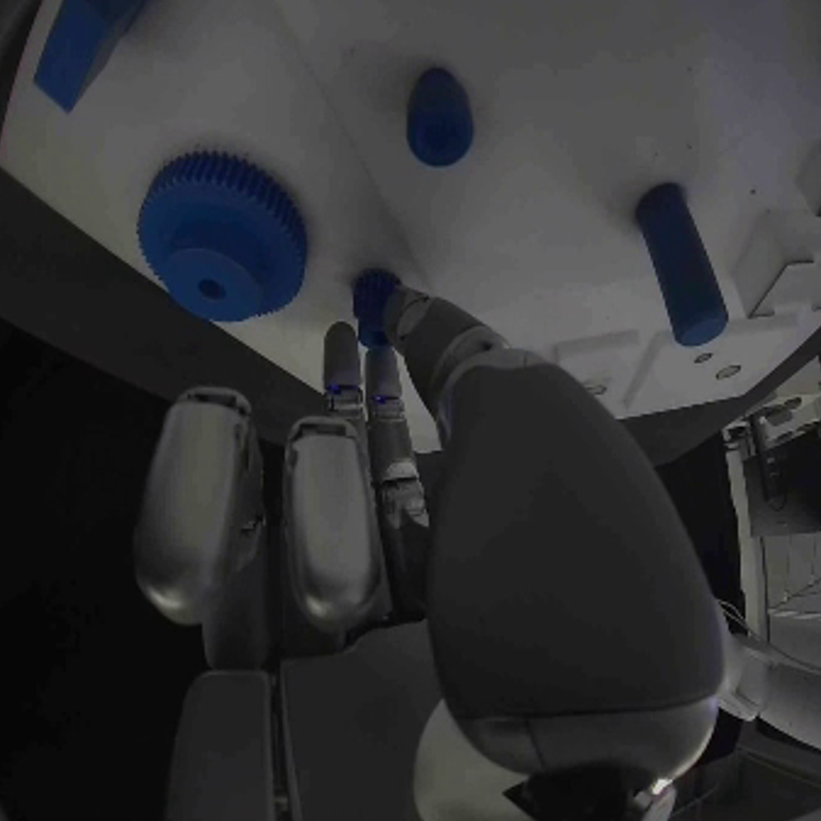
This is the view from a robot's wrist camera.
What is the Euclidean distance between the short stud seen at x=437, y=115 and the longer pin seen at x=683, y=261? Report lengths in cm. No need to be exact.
As the crow flies, the short stud seen at x=437, y=115 to the longer pin seen at x=683, y=261 is 7 cm.
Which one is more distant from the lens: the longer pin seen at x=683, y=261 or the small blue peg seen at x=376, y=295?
Between the longer pin seen at x=683, y=261 and the small blue peg seen at x=376, y=295, the more distant from the lens is the small blue peg.
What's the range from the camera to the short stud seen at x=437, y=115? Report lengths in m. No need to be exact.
The camera is separated from the short stud seen at x=437, y=115 by 0.05 m.
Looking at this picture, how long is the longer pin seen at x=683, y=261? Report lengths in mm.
The span of the longer pin seen at x=683, y=261 along its longest direction is 40 mm.
